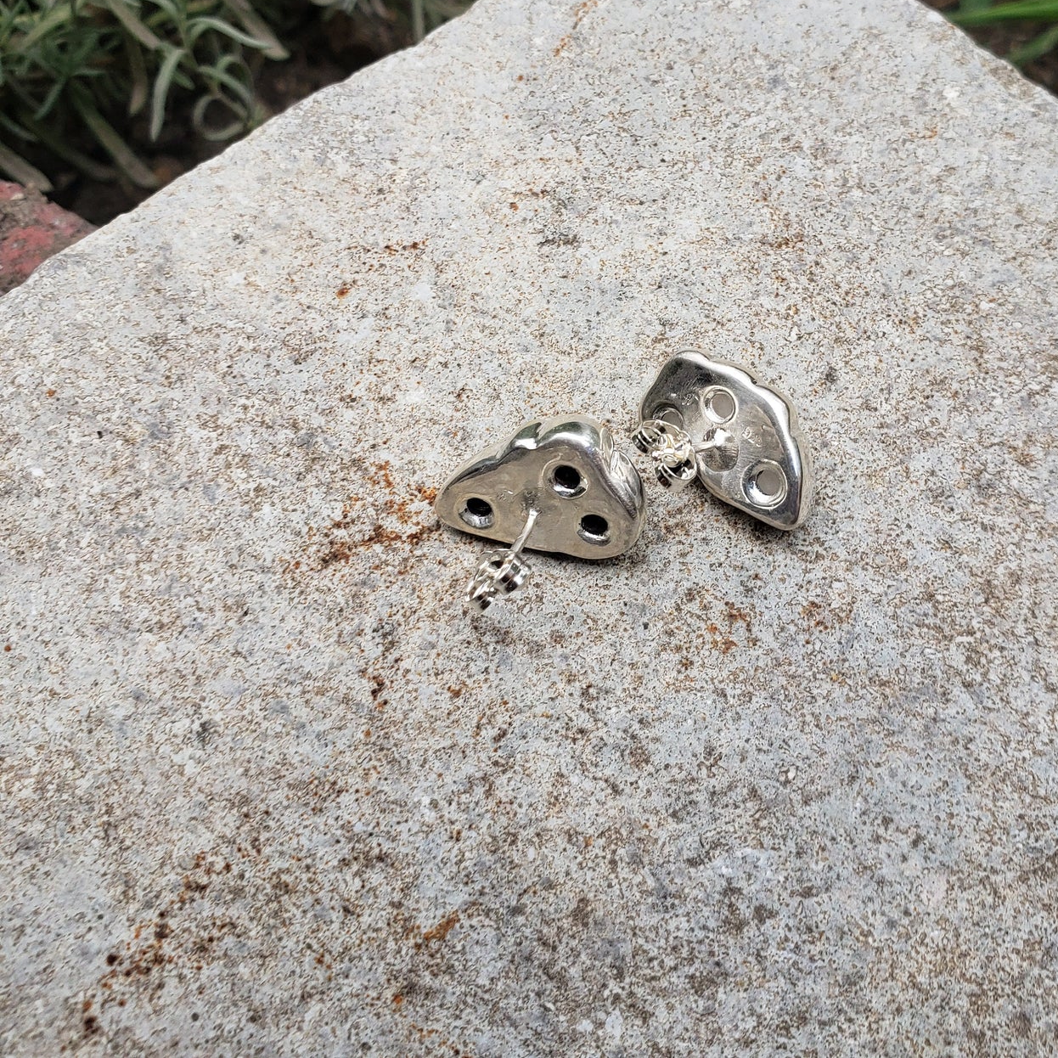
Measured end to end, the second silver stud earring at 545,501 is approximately 2 centimeters.
